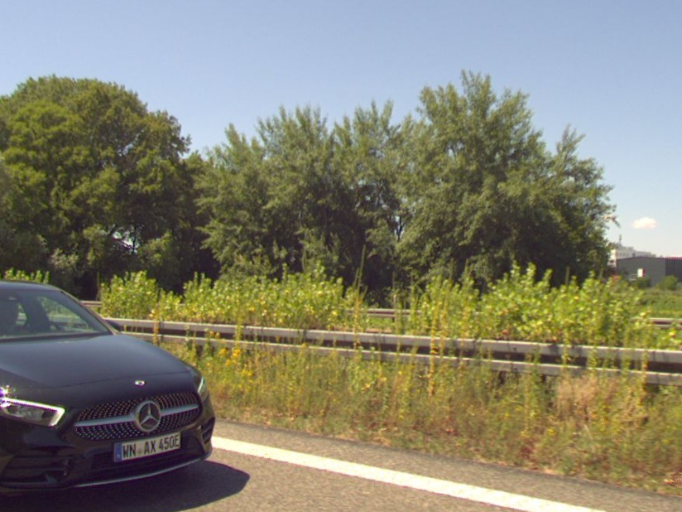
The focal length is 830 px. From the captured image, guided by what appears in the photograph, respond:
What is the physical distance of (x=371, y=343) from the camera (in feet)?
30.5

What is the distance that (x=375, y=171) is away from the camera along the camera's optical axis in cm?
4207

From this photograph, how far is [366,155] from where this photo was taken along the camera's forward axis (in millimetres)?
43456

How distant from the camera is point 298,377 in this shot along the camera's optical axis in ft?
32.2

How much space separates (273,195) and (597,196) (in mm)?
16192

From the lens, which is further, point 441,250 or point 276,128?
point 276,128

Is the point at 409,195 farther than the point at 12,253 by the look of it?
No

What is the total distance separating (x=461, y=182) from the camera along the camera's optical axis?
123 feet

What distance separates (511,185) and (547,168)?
9.69 feet

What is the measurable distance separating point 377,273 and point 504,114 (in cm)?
1231

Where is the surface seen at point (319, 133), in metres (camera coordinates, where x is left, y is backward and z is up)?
(1.14, -45.03, 6.46)

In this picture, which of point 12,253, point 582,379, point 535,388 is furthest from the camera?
point 12,253

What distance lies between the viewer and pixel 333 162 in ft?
146

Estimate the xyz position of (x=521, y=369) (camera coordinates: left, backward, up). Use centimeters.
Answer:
(-175, -802, -107)

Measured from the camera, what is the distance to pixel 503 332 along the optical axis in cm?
827

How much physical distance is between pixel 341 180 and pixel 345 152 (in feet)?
10.3

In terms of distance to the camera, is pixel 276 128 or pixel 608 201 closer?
pixel 608 201

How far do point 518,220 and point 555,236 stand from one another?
97.7 inches

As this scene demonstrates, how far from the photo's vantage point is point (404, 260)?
3867 cm

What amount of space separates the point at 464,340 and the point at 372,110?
3691 cm

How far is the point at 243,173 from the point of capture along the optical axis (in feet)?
152

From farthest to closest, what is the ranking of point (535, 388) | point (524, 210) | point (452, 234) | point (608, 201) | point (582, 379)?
point (608, 201) > point (452, 234) > point (524, 210) > point (535, 388) > point (582, 379)

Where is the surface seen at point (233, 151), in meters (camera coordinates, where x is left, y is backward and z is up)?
(5.99, -46.04, 5.68)
